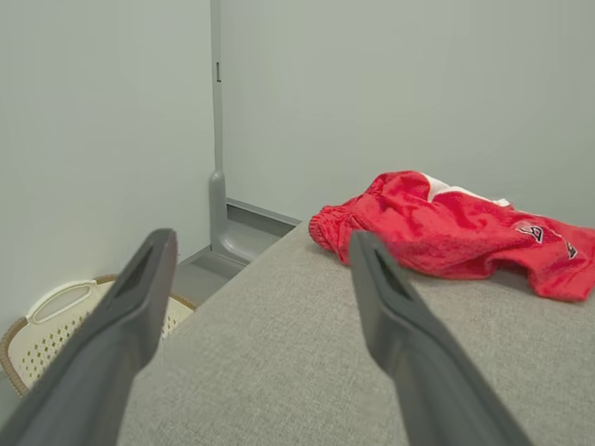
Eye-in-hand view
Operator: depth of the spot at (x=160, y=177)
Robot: Around 0.715 metres
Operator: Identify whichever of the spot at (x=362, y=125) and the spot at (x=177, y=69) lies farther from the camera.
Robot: The spot at (x=362, y=125)
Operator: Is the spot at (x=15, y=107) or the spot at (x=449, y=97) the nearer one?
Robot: The spot at (x=15, y=107)
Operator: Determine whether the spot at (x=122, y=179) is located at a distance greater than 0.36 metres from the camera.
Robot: Yes
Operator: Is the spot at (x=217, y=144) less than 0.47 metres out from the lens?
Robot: No
